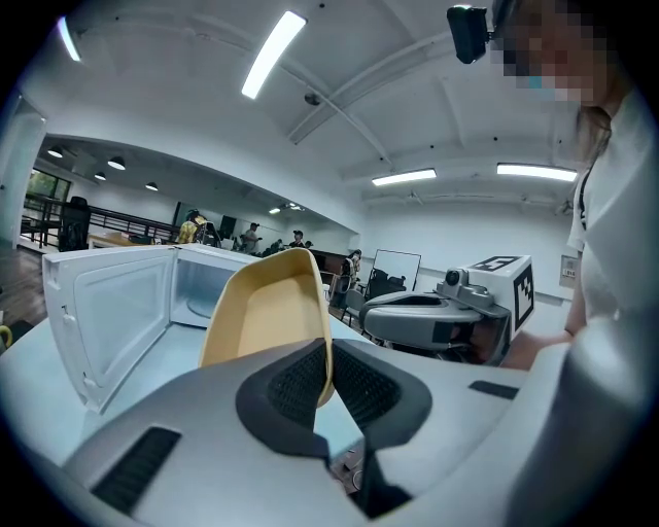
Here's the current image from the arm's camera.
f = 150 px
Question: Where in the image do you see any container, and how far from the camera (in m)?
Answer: x=263, y=314, 0.17 m

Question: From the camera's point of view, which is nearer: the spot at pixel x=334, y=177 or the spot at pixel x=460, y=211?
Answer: spot at pixel x=460, y=211

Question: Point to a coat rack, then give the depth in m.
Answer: no coat rack in view

